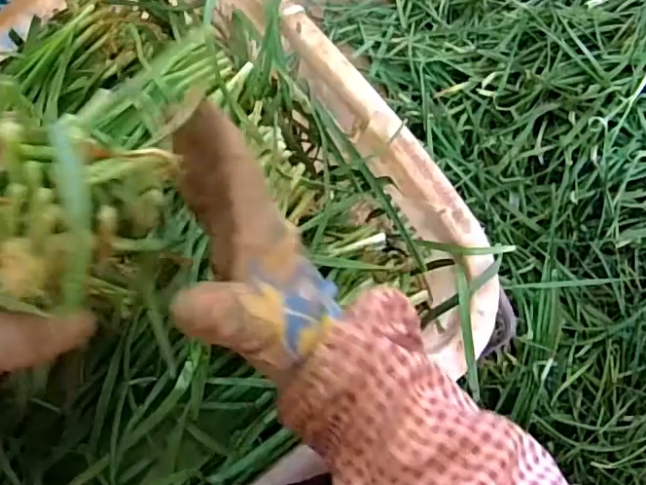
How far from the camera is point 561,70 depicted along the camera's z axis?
70.0 centimetres

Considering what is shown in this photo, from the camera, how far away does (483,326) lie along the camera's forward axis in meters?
0.43

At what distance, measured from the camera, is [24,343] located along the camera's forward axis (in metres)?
0.23

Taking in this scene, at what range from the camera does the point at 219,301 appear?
0.789 feet

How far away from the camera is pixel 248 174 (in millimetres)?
299

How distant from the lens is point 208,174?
309mm

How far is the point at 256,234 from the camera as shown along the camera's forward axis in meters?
0.29

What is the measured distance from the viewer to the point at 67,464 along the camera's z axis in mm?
409
